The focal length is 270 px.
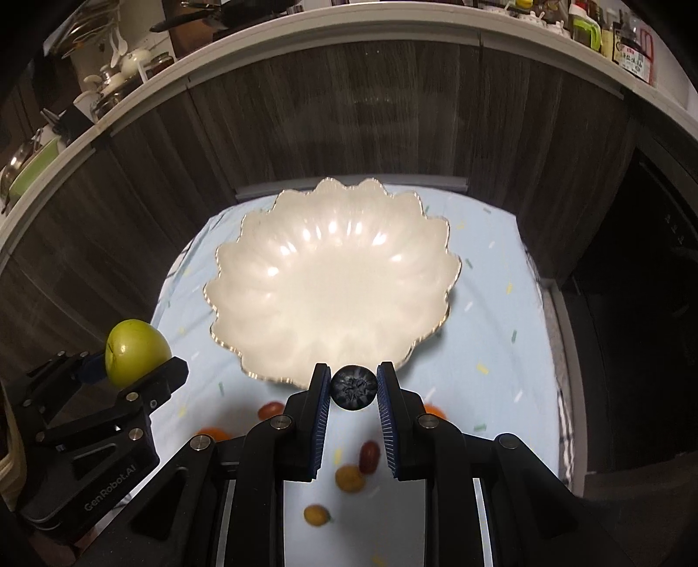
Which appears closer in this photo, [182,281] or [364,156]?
[182,281]

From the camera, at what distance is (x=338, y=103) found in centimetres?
42.1

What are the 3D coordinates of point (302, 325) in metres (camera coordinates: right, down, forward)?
(-0.059, 0.030, 0.311)

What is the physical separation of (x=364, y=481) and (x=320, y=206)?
0.34 meters

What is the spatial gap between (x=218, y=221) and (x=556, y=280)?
1000 millimetres

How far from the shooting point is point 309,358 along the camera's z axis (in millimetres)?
284

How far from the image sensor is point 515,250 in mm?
324

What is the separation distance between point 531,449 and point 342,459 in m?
0.19

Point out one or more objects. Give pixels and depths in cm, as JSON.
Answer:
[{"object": "dark blueberry", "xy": [353, 387], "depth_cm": 11.7}]

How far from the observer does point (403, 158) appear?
514mm

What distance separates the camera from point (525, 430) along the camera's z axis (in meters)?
0.21

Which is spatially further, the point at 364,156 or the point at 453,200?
the point at 364,156

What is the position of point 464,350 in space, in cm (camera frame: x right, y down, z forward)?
(12.0, 5.4, 27.0)

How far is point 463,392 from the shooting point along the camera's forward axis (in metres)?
0.25

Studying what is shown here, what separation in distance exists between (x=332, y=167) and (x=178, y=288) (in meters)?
0.41

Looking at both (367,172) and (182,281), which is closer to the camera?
(182,281)

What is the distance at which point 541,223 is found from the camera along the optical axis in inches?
22.55

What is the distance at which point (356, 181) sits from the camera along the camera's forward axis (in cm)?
57.2
